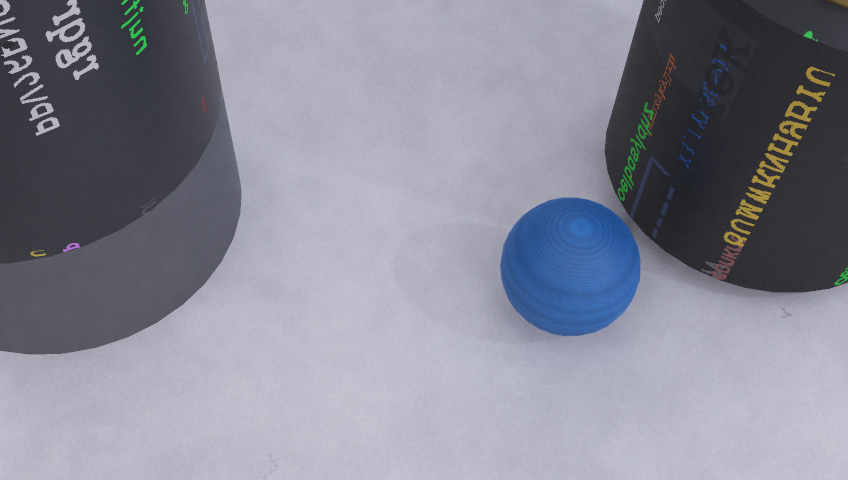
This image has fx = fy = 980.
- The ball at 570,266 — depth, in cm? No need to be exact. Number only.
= 22
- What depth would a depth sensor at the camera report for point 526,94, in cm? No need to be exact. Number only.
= 29
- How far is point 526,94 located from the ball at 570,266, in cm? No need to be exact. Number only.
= 9
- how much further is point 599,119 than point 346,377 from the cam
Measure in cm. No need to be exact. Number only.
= 5
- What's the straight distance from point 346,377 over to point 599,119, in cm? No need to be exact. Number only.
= 11
